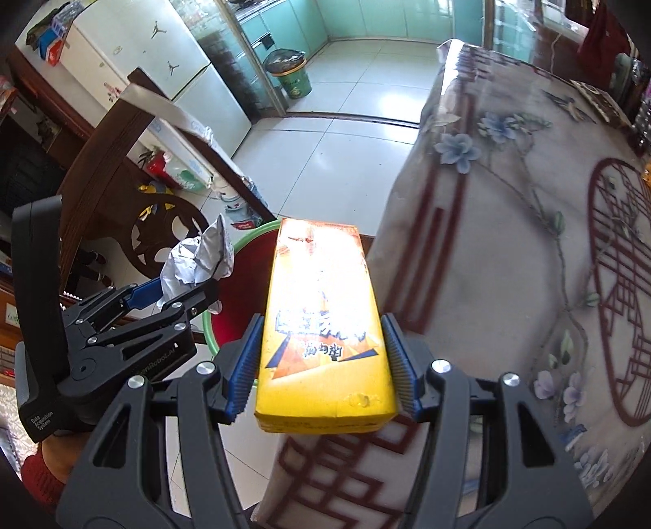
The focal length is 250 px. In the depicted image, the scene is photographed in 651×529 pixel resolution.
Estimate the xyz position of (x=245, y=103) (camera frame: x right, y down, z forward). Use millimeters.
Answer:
(-568, -1089, 1507)

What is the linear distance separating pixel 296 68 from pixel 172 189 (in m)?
1.225

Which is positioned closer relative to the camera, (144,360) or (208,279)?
(144,360)

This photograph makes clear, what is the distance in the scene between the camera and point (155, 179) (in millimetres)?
1446

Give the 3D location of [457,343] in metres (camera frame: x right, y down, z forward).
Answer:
(0.115, 0.076, 0.184)

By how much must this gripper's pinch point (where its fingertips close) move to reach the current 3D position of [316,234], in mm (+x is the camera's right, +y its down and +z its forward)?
(-6, -50, 27)

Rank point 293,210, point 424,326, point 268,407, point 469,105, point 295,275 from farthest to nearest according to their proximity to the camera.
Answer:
point 293,210
point 469,105
point 424,326
point 295,275
point 268,407

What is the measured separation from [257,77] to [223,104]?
0.921 feet

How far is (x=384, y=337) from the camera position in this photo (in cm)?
10.9

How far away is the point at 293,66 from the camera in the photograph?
4.418 feet

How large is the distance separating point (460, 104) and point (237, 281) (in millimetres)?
456

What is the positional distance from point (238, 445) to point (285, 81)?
218.6 centimetres

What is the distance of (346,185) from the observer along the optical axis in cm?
118.1

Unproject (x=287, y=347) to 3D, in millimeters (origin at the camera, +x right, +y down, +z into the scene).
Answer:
(-15, 39, 99)

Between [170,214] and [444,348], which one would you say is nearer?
[444,348]

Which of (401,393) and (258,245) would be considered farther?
(258,245)

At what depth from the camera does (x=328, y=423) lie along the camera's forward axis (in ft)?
0.272

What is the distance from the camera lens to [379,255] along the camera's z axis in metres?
0.241

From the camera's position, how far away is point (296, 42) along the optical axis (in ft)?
5.223

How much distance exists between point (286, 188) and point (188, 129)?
93.7cm

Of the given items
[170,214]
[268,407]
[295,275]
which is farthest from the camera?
[170,214]

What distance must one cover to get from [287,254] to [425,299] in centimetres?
13.4

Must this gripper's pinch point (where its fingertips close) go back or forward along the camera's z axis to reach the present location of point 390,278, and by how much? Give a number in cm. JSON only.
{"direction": "forward", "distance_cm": 9.2}

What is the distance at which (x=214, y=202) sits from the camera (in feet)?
4.654

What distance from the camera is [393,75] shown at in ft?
4.744

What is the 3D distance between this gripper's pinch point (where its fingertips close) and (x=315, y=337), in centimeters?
2.6

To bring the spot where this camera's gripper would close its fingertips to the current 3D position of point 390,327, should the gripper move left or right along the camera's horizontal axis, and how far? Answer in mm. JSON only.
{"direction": "right", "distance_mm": 29}
